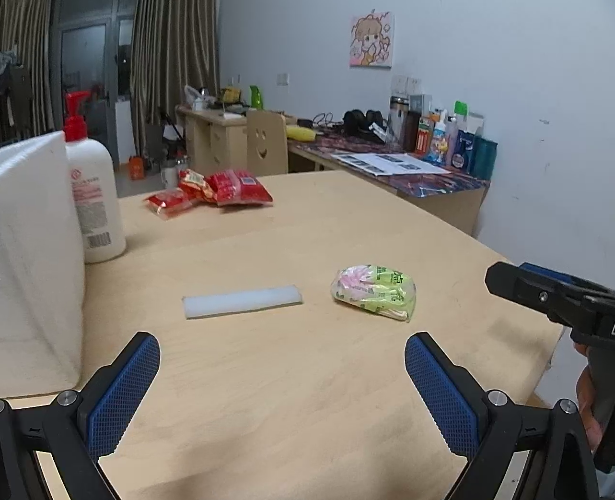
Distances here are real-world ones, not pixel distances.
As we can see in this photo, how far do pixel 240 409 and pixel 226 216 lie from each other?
0.306 meters

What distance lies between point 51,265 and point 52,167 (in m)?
0.084

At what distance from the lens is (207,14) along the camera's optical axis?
2.567m

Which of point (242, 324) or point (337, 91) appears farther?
point (337, 91)

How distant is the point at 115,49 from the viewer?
232.9 cm

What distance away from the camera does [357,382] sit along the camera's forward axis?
0.668ft

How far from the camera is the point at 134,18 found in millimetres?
2162

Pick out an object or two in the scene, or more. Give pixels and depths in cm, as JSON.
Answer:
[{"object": "strip", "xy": [241, 301], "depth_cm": 26.0}, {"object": "packet", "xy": [374, 291], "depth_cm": 26.8}, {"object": "pump bottle", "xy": [95, 198], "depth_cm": 25.3}]

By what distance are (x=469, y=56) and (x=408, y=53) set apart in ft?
1.018

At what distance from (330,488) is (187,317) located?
0.180 meters

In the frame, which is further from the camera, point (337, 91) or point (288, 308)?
point (337, 91)

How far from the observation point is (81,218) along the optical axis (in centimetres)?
25.3

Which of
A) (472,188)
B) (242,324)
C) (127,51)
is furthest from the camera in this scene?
(127,51)

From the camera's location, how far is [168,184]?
2.474 meters

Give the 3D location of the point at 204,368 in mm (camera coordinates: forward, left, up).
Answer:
(199, 75, -89)

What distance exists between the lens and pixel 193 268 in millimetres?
304

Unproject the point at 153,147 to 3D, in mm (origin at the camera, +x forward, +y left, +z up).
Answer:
(2668, 1604, 1086)

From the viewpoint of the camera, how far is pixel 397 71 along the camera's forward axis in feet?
3.731
